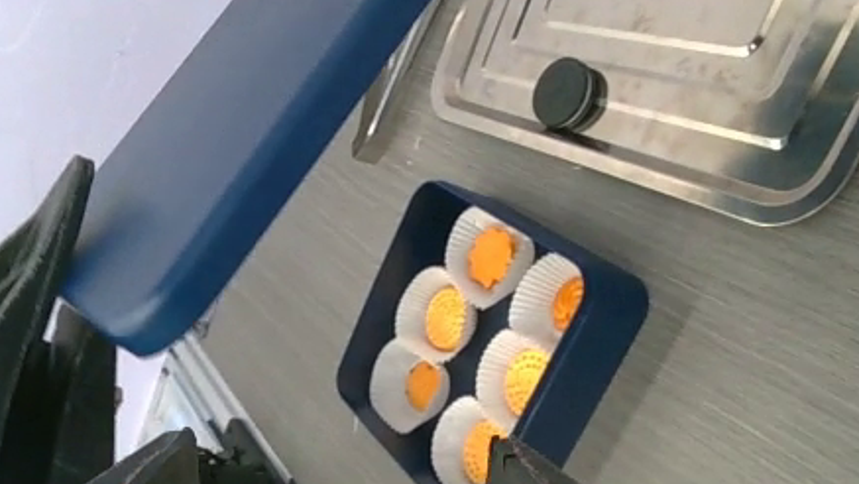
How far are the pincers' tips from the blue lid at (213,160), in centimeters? 9.5 cm
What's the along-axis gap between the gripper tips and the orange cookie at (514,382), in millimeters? 236 mm
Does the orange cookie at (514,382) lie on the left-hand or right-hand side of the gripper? Right
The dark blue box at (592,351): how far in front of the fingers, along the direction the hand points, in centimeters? 20.7 cm
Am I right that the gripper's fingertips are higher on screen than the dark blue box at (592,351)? No
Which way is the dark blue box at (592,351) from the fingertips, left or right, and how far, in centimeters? Right by 14.2 cm
